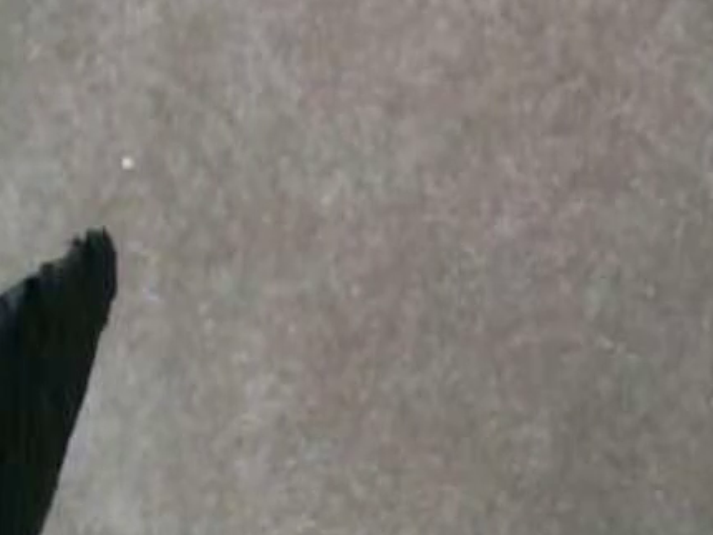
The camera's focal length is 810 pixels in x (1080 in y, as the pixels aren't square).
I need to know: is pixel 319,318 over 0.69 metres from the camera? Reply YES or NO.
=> NO
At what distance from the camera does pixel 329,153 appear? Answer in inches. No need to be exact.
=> 15 inches
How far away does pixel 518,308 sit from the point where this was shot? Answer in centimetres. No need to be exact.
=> 36 centimetres
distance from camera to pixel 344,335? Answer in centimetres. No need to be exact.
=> 37 centimetres
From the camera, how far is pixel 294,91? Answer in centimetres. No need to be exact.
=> 39 centimetres
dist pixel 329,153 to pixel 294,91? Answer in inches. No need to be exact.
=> 1 inch
